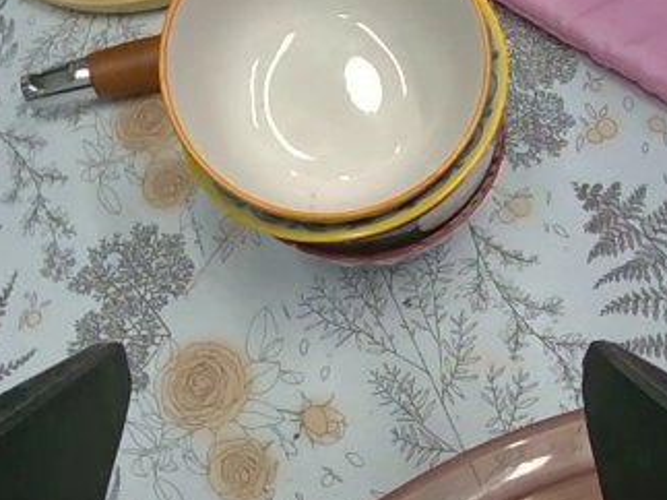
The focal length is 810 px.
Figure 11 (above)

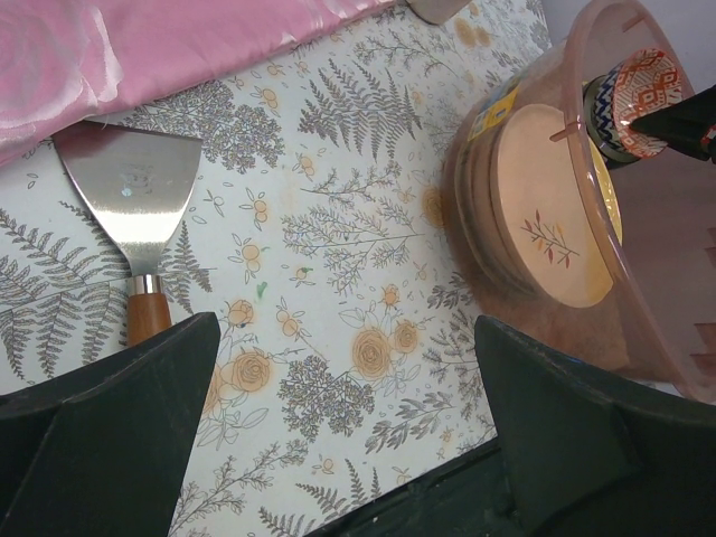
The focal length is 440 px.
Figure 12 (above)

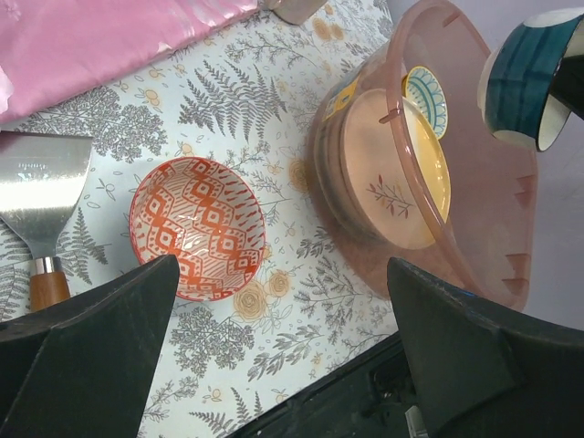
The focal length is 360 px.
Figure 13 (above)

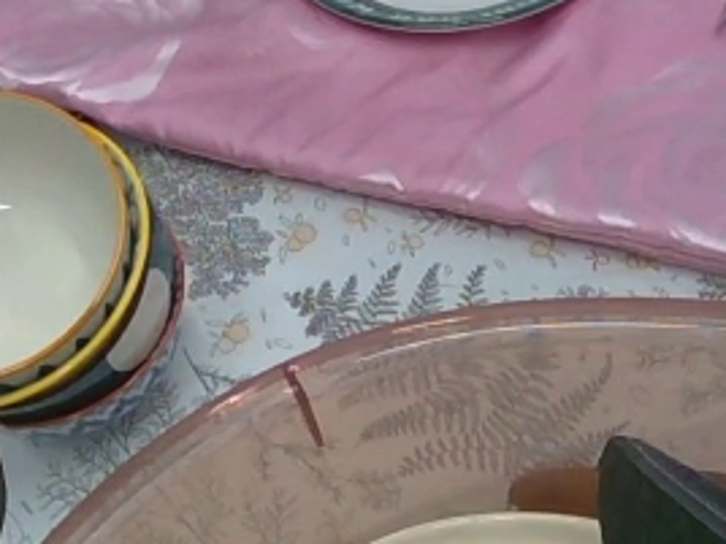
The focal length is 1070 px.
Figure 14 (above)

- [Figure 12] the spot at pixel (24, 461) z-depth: 0.06 m
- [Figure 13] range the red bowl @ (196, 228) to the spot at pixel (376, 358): 0.29 m
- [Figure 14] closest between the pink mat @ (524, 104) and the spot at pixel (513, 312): the spot at pixel (513, 312)
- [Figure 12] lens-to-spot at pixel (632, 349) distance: 0.35 m
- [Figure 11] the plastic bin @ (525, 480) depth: 0.17 m
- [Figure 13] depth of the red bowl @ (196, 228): 0.33 m
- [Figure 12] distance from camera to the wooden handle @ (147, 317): 0.24 m
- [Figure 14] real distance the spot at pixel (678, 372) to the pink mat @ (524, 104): 0.25 m
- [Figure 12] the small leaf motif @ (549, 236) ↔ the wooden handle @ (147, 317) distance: 0.36 m
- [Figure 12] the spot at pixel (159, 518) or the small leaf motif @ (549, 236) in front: the spot at pixel (159, 518)
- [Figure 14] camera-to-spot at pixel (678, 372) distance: 0.28 m
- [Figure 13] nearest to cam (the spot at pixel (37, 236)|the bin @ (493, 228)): the spot at pixel (37, 236)
